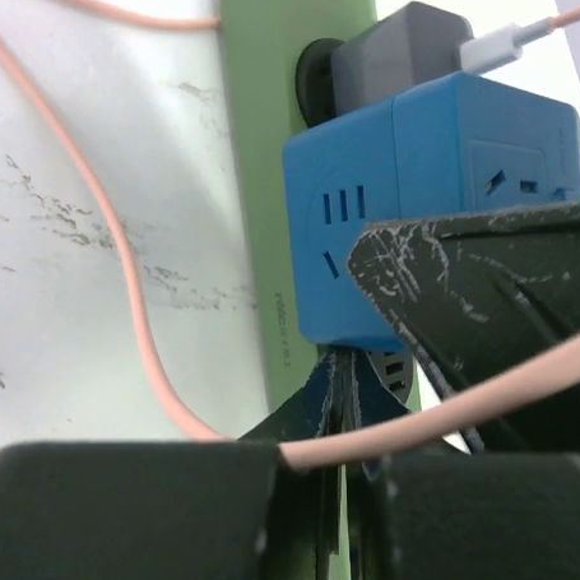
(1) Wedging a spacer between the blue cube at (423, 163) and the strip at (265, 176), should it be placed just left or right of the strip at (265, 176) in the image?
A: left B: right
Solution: B
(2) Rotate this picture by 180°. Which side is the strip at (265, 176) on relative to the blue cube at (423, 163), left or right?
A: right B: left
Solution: A
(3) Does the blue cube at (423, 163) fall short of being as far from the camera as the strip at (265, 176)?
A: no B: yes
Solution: B
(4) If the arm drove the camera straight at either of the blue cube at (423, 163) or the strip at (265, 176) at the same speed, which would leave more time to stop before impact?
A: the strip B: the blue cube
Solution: A
